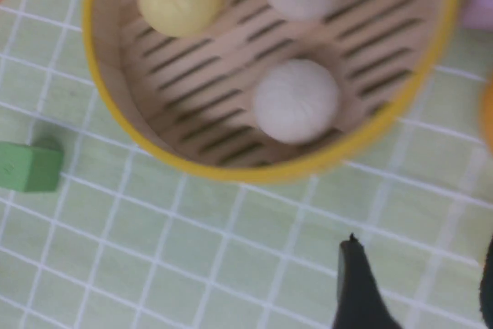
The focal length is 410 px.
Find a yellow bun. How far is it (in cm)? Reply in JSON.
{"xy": [177, 17], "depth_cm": 26.1}
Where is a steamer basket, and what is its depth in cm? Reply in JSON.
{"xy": [175, 83], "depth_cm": 29.7}
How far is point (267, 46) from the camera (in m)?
0.280
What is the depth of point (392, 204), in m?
0.288
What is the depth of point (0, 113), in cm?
38.4
